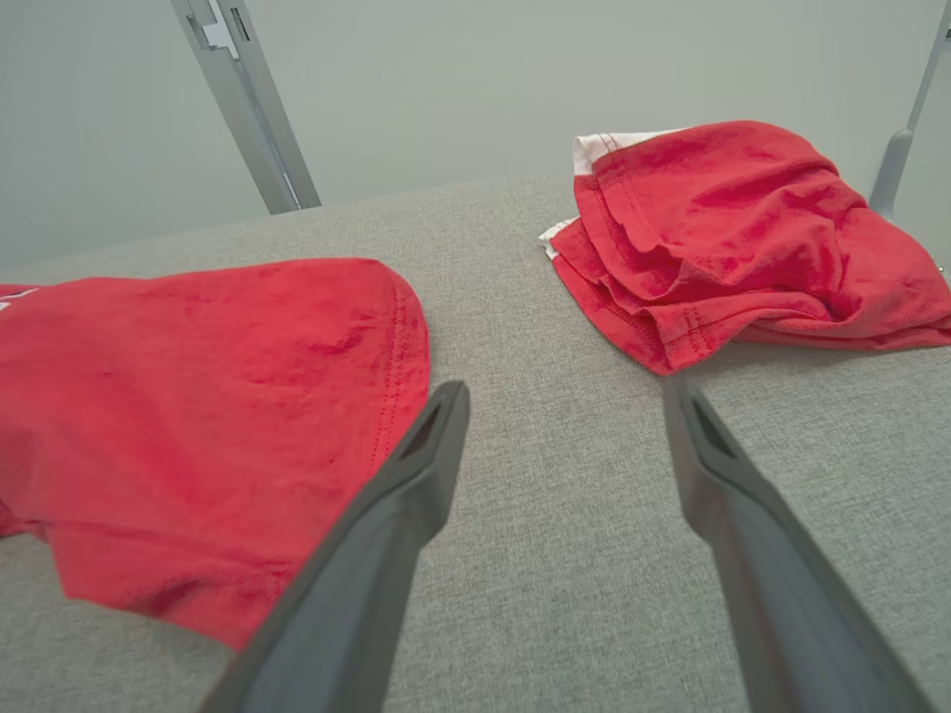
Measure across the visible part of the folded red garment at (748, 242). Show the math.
Physical size ≈ 18.6 cm
Edge pixels: (552, 263), (896, 227)
Size in the image = √((896 - 552)² + (263 - 227)²) = 346 px
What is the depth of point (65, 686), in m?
0.14
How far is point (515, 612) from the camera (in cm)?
15.5
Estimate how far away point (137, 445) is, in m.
0.17
